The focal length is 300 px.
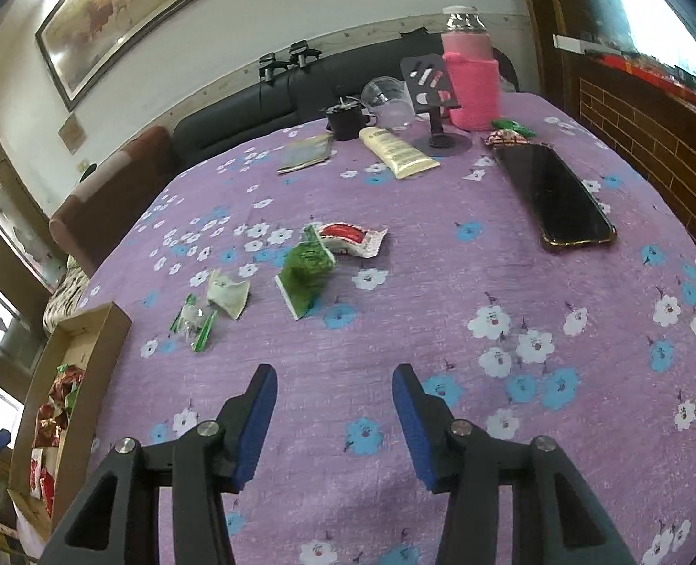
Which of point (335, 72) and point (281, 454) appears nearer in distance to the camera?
point (281, 454)

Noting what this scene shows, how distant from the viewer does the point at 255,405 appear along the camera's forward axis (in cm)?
8.5

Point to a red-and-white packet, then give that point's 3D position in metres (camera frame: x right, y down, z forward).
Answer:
[352,239], at (0.004, -0.035, 0.236)

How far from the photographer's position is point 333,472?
5.29 inches

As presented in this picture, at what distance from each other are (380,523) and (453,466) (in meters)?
0.088

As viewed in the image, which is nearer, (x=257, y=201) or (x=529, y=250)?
(x=529, y=250)

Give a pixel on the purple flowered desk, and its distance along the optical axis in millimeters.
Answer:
(505, 277), 184 millimeters

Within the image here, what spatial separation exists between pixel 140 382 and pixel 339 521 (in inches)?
8.66

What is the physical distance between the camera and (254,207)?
1.172 feet

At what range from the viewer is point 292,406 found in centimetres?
16.9

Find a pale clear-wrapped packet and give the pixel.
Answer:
(230,295)

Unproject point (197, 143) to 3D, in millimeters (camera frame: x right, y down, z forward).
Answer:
(-815, -778, 1335)

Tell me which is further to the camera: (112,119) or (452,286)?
(112,119)

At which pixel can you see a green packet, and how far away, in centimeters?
(307, 270), 20.5 centimeters

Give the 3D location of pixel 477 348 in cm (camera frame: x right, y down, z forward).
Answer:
(7.7, 3.8, 15.9)

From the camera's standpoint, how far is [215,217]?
38.3 centimetres

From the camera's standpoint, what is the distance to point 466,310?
0.178 metres

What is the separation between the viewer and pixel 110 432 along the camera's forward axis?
0.182 meters

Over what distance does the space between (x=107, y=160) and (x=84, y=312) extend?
1.424 m

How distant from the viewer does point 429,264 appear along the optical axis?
8.38 inches

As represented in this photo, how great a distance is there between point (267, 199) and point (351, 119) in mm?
189
